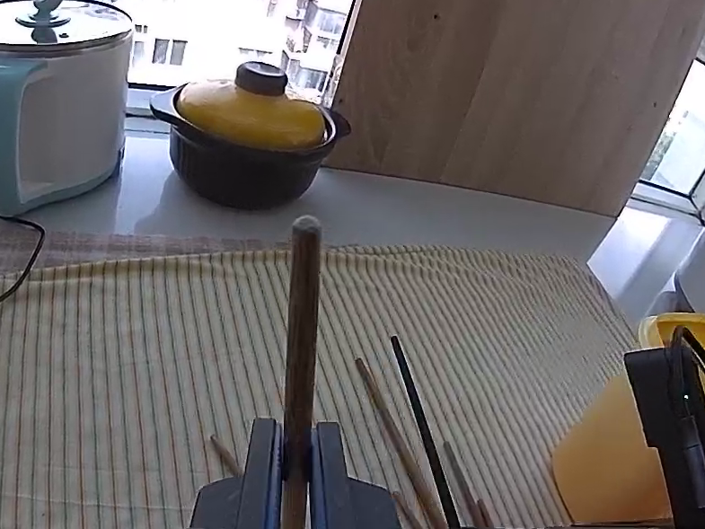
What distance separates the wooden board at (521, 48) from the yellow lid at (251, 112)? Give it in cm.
It's about 35.3 centimetres.
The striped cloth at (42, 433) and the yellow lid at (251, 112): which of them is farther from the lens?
The yellow lid, it's more distant.
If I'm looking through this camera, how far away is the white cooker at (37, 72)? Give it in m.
The depth is 0.351 metres.
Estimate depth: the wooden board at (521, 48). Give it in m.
Around 0.575 metres.
